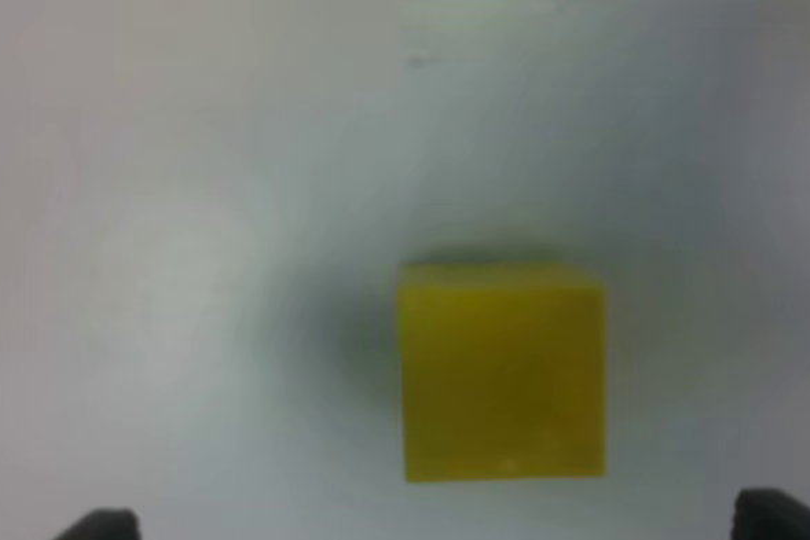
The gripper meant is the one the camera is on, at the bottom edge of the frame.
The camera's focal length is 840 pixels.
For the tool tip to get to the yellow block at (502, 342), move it 1.8 centimetres to the right, 1.1 centimetres up and 4.4 centimetres forward.
